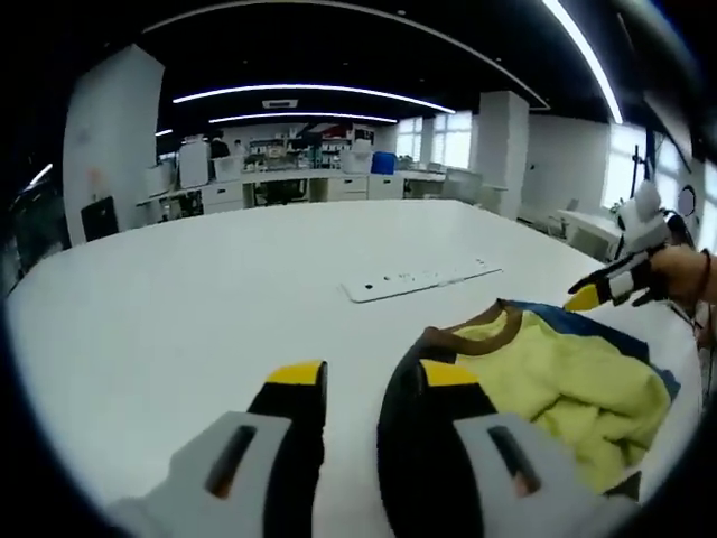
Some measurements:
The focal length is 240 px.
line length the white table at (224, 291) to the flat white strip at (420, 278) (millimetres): 291
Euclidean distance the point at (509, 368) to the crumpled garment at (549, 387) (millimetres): 48
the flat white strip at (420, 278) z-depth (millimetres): 354
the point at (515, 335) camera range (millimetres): 219
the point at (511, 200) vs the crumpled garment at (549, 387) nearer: crumpled garment at (549, 387)
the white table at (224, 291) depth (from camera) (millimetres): 288
